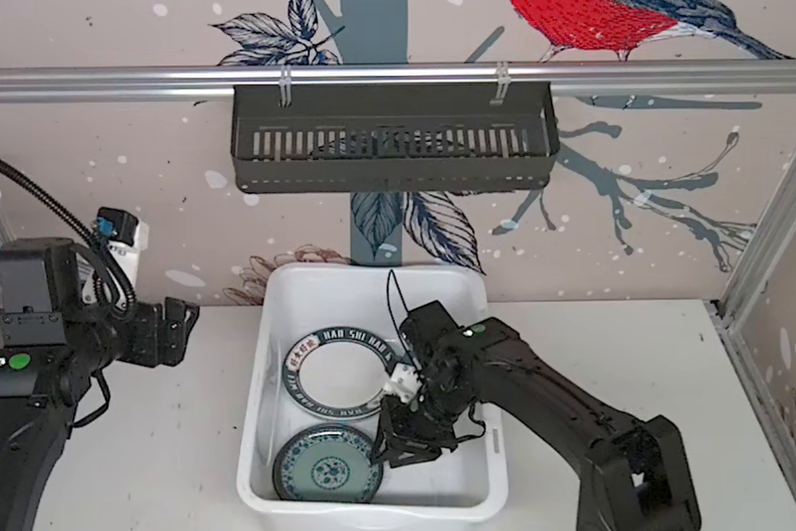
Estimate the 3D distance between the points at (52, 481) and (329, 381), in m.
0.509
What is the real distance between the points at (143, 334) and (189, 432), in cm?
39.7
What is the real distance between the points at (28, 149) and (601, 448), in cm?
88.4
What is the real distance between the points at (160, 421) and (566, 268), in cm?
70.6
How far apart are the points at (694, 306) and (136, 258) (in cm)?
96.3
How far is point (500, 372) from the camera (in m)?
0.740
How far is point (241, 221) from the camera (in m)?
1.144
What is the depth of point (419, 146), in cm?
107.0
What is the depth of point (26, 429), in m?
0.517
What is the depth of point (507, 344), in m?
0.772
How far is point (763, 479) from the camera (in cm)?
103.8
